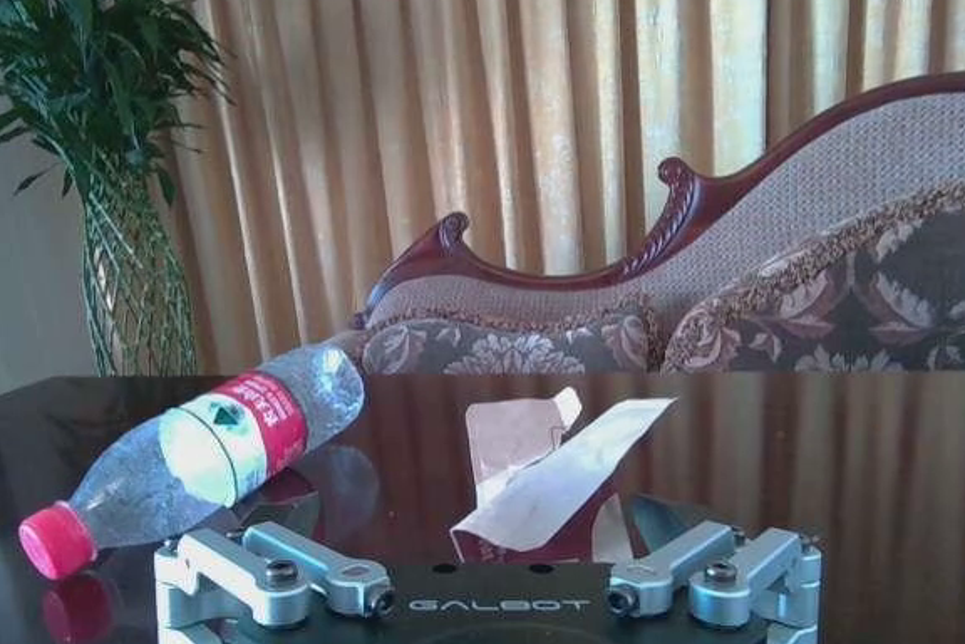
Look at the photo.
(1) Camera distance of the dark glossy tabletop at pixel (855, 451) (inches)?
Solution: 13.6 inches.
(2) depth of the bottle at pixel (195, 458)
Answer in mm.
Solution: 344 millimetres.
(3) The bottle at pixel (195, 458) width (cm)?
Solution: 6.1 centimetres.
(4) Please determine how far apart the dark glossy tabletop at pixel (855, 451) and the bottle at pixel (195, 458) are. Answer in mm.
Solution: 349 millimetres.
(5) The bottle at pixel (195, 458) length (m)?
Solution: 0.206 metres.
